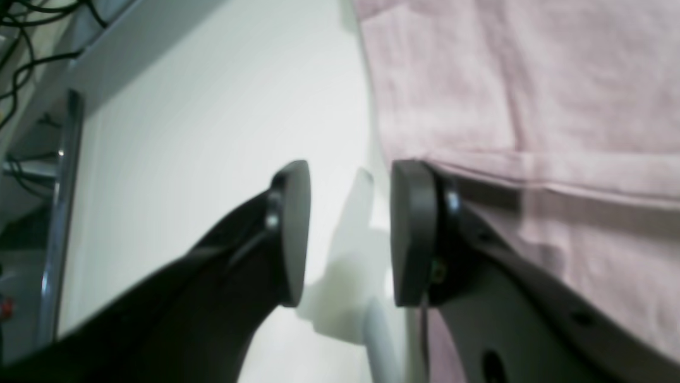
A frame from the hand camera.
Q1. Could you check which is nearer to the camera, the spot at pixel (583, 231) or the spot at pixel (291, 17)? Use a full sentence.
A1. Looking at the spot at pixel (583, 231) and the spot at pixel (291, 17), what sits nearer the lens is the spot at pixel (583, 231).

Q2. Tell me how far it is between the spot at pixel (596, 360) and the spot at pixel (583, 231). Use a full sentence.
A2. Measured in 3D, the distance from the spot at pixel (596, 360) to the spot at pixel (583, 231) is 8.4 centimeters.

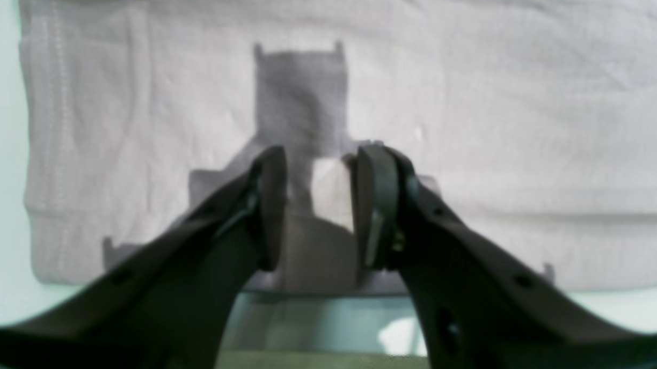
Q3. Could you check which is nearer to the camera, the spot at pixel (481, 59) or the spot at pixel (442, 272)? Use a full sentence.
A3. Looking at the spot at pixel (481, 59) and the spot at pixel (442, 272), what sits nearer the lens is the spot at pixel (442, 272).

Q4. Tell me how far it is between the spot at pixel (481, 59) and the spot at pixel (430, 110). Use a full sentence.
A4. Measured in 3D, the distance from the spot at pixel (481, 59) to the spot at pixel (430, 110) is 3.5 centimeters.

